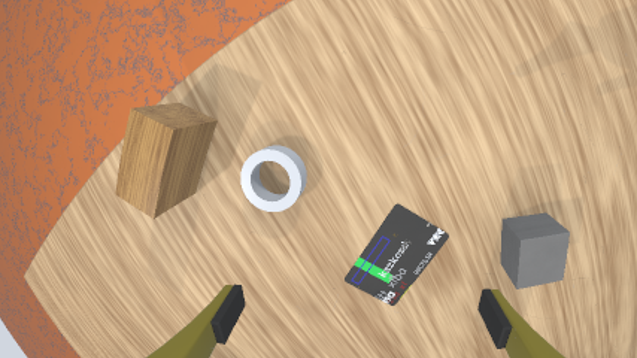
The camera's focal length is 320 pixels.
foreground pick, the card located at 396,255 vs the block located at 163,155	The block.
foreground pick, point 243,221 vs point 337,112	Point 337,112.
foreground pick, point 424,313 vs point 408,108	Point 408,108.
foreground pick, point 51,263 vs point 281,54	Point 281,54.
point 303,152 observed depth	250 millimeters.
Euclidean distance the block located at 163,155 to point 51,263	381 millimeters.
